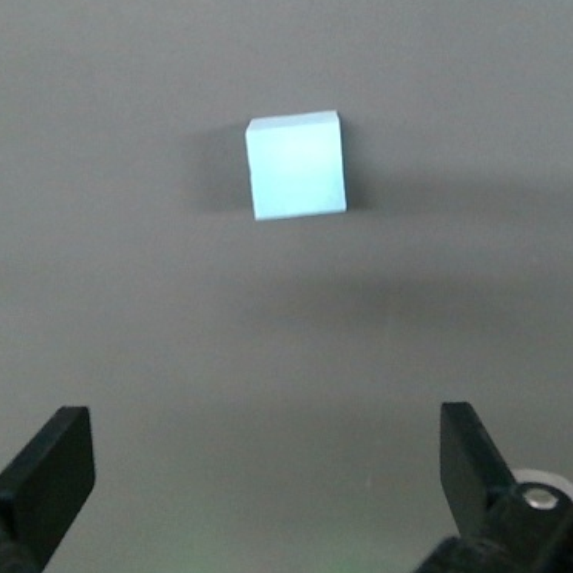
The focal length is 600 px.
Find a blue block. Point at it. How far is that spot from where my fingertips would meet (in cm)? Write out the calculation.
Where the fingertips would meet: at (269, 443), depth ≈ 16.4 cm
Blue block: at (293, 150), depth ≈ 37.4 cm
Ahead = object depth − fingertip depth = 37.4 − 16.4 = 21.0 cm
Right of the fingertips ≈ 0.2 cm
Down from the fingertips ≈ -10.4 cm
Straight-line distance = √(ahead² + right² + down²) = √(21.0² + 0.2² + (-10.4)²) = 23.4 cm
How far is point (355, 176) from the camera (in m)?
0.45
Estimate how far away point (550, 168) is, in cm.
45.1
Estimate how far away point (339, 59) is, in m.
0.42
